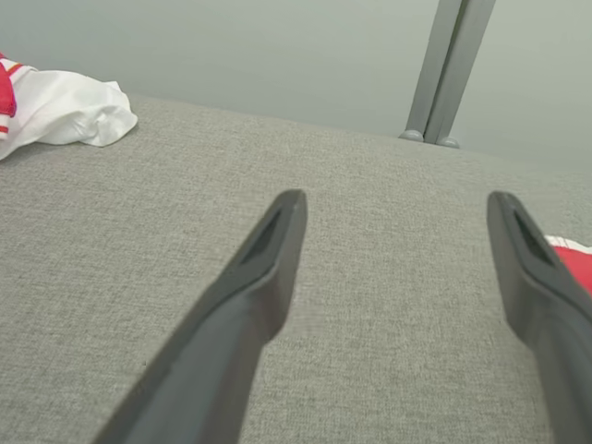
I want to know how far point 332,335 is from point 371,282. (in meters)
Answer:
0.042
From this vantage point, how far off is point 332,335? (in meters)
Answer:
0.223
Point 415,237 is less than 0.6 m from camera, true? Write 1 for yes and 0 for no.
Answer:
1
